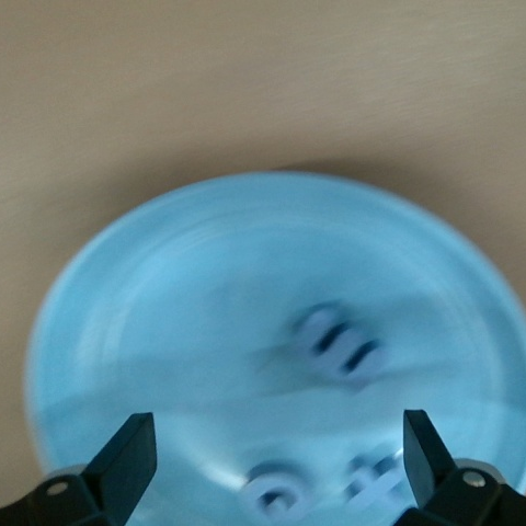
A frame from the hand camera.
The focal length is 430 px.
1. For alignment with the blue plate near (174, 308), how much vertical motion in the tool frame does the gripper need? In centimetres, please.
Approximately 4.0 centimeters up.
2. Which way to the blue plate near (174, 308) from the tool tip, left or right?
Left, no doubt.
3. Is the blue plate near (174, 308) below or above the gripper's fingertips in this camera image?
The blue plate near (174, 308) appears above the gripper's fingertips in the camera image.
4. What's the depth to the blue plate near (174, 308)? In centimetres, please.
The blue plate near (174, 308) sits about 17.4 centimeters away.
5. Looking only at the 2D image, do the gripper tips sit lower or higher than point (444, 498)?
In the 2D image, the gripper tips appear higher than point (444, 498).
